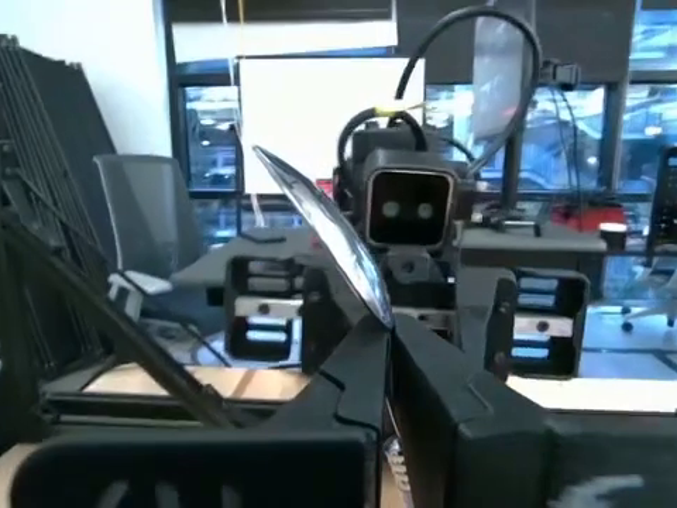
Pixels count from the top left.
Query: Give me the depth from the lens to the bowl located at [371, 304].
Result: ~9.7 centimetres
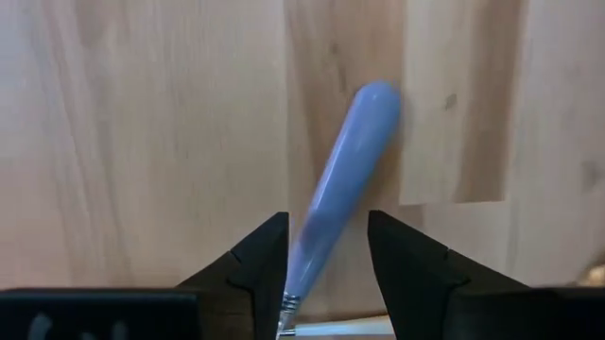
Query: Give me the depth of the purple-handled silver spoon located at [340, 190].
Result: ~11.4 centimetres
